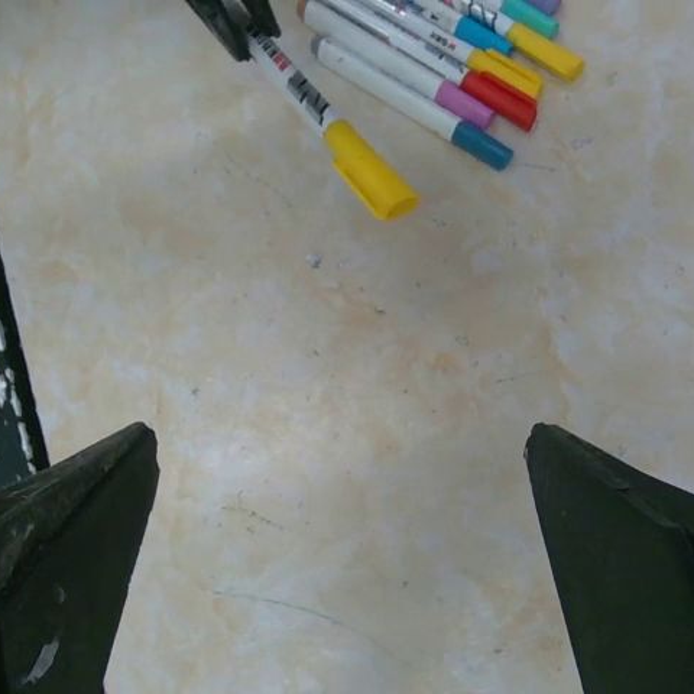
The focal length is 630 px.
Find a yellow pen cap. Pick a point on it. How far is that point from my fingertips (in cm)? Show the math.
Where the fingertips would meet: pixel (346, 438), depth ~ 14.9 cm
Yellow pen cap: pixel (487, 61), depth ~ 31.2 cm
Ahead = object depth - fingertip depth = 31.2 - 14.9 = 16.3 cm
Right of the fingertips ~ 6.6 cm
Down from the fingertips ~ -16.6 cm
Distance = sqrt(ahead**2 + right**2 + down**2) = sqrt(16.3**2 + 6.6**2 + (-16.6)**2) = 24.2 cm
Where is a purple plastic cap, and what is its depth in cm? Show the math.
Pixel: (454, 100)
Edges: (438, 89), (491, 122)
Apparent size = sqrt((491 - 438)**2 + (122 - 89)**2) = 62 px
Actual size ~ 3.2 cm
Depth = focal length * actual size / apparent size = 630 * 3.2 / 62 = 32.5 cm
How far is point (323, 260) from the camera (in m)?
0.319
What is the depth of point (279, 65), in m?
0.224
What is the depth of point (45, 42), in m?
0.359
